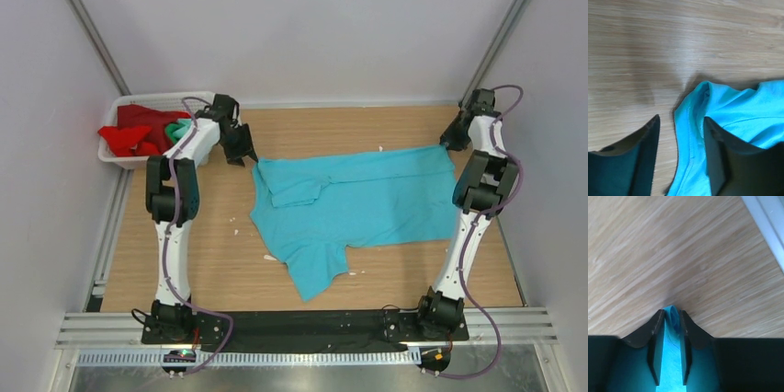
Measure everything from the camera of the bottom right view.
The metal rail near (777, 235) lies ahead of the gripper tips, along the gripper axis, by 0.02 m.
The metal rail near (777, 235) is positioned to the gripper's right.
